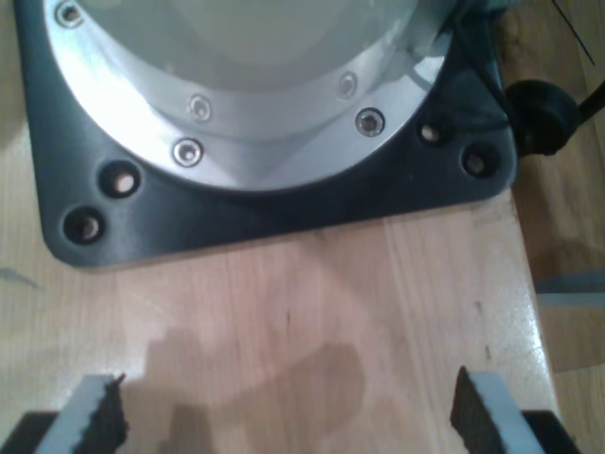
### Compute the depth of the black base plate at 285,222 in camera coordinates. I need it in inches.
About 6.5 in

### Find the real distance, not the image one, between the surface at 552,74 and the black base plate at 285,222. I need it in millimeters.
About 1005 mm

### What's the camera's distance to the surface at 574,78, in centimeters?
About 102.4 cm

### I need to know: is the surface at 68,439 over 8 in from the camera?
Nope

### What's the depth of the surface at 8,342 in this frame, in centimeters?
About 17.6 cm

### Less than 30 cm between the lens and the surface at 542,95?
Yep

